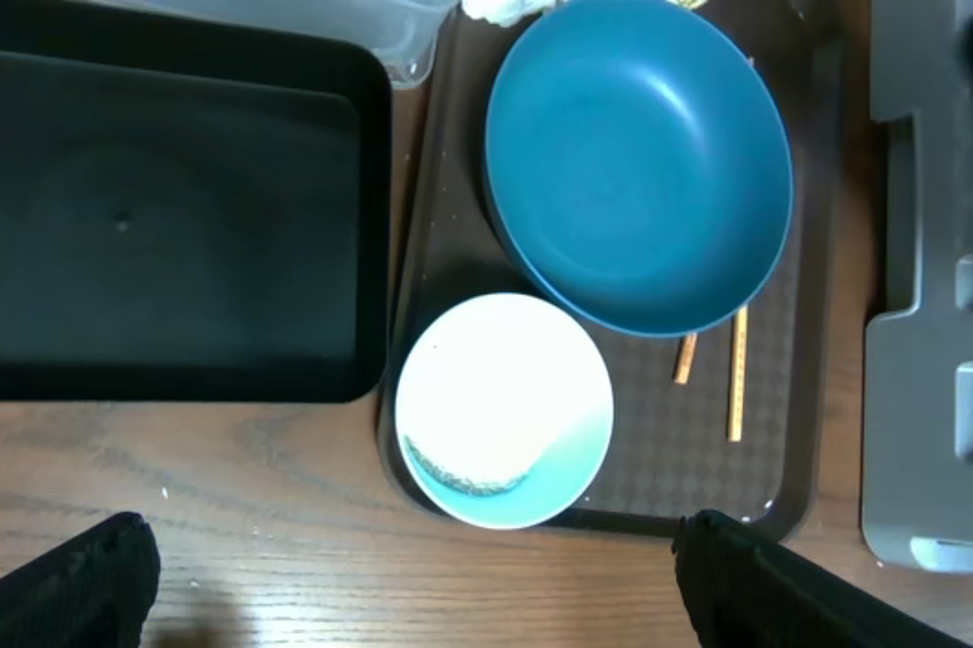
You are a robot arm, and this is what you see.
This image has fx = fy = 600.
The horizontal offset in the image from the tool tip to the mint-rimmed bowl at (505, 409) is 5.3 centimeters to the right.
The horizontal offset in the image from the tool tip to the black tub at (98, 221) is 16.2 centimeters to the left.
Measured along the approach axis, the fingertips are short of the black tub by 22.8 centimeters.
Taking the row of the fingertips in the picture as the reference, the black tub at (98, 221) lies above it.
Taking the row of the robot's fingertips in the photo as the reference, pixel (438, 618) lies below it.
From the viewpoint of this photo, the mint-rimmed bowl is 34.2 centimeters away.
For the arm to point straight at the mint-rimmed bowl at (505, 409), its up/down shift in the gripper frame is 11.8 centimeters down.
